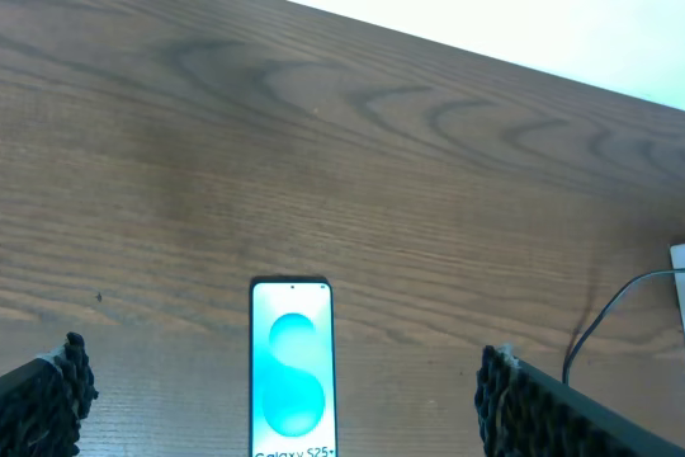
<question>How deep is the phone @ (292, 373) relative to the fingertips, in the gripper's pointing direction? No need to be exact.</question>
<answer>Still 19 cm.</answer>
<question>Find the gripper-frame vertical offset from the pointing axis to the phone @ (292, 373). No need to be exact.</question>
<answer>Go 19 cm down.</answer>
